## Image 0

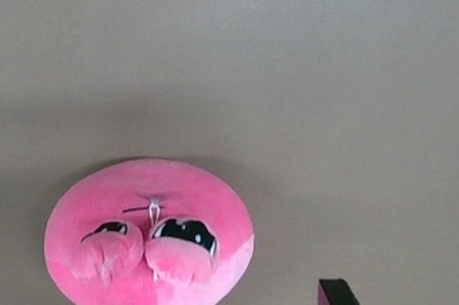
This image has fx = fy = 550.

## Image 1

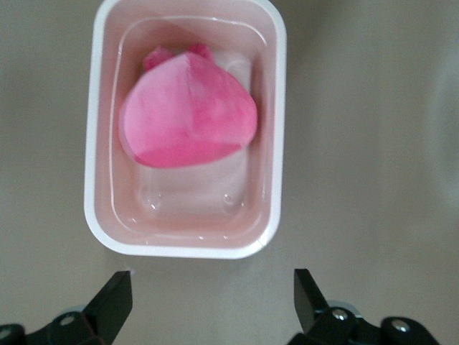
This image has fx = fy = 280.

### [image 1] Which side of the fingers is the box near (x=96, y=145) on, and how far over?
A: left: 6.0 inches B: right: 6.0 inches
A

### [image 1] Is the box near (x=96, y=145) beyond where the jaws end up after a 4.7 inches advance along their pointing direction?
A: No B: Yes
B

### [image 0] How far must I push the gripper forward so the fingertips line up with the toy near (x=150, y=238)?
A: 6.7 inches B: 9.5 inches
B

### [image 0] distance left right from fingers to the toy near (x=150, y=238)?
Left: 0.7 inches

